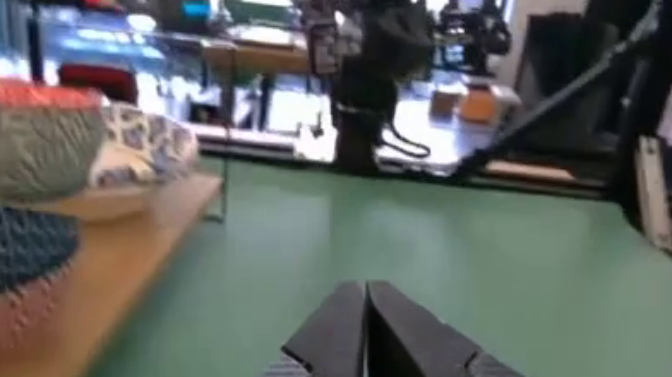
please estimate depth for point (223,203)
About 62 cm.
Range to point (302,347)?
About 8 cm.
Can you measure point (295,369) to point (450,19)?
About 60 cm.
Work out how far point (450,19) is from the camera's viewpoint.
About 61 cm.
